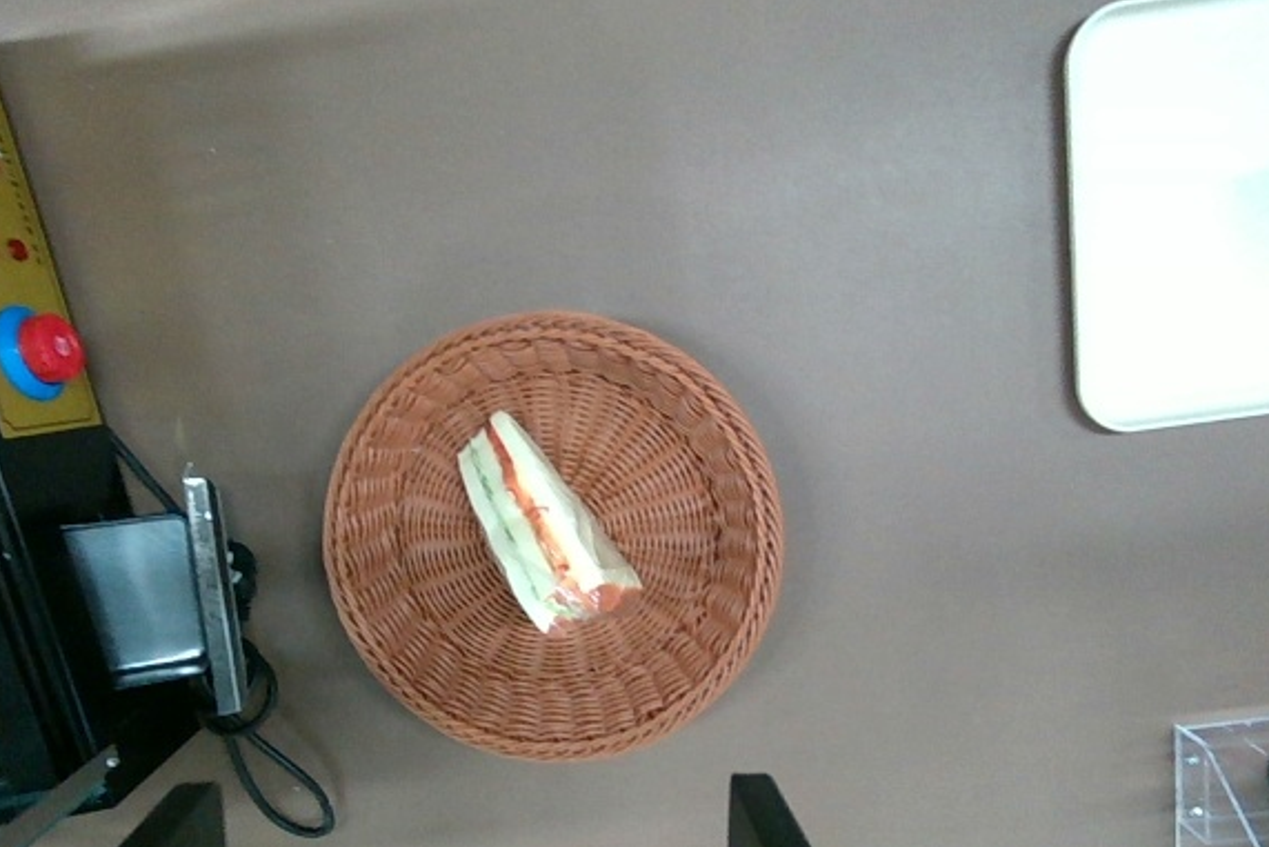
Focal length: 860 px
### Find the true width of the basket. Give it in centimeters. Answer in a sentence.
I'd say 29.1cm.

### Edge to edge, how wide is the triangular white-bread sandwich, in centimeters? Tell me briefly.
Somewhere near 5.8cm.

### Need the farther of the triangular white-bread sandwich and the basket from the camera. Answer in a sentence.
My answer is the basket.

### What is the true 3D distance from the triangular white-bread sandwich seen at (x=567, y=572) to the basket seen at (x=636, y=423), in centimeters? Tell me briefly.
14.0cm

